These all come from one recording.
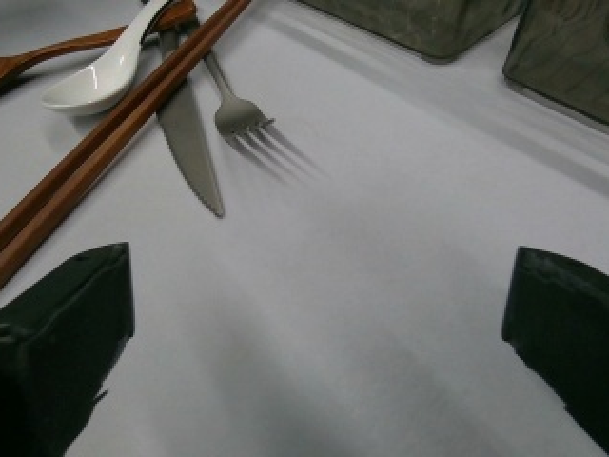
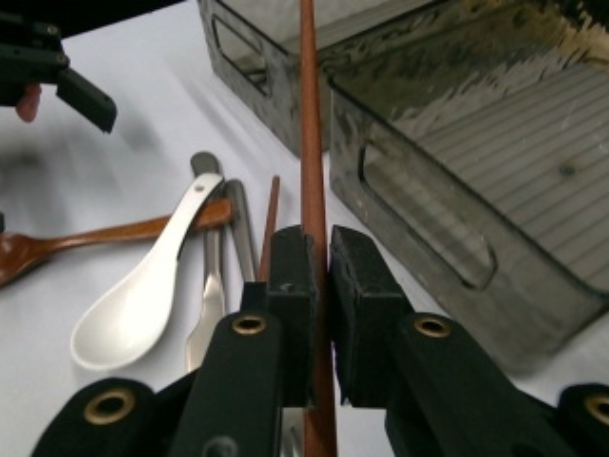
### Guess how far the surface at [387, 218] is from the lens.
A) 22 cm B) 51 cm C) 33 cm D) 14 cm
A)

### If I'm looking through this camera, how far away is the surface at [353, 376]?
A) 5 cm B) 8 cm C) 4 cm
B)

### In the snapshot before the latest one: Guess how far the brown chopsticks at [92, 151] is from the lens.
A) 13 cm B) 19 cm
B)

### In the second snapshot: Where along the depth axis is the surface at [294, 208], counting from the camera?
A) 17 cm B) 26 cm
B)

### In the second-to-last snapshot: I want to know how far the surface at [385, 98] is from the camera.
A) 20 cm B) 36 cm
A)

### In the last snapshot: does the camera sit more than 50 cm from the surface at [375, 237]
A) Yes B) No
B)

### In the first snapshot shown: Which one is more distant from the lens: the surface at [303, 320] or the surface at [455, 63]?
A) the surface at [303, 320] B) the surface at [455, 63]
B)

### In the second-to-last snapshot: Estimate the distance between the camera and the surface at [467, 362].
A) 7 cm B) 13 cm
B)

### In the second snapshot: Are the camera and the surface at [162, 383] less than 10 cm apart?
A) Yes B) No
B)

